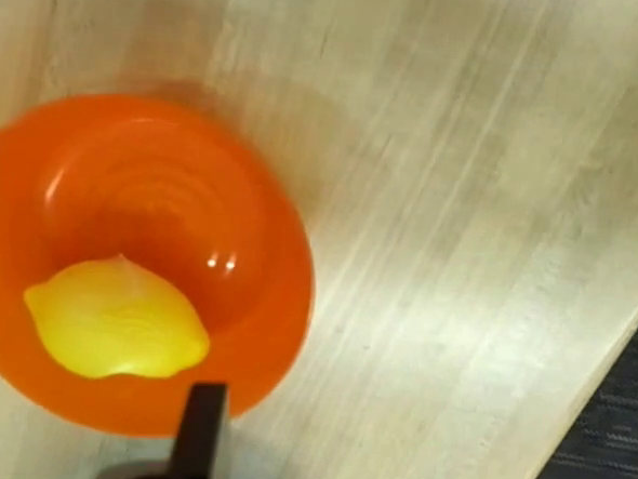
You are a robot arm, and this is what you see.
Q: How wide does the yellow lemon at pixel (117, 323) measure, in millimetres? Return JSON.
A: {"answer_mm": 50}
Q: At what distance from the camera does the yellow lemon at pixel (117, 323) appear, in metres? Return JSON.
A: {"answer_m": 0.265}
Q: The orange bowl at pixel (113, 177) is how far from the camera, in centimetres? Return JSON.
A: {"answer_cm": 28.3}
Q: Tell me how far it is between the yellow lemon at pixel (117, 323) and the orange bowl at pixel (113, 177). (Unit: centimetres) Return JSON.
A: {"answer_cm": 5.6}
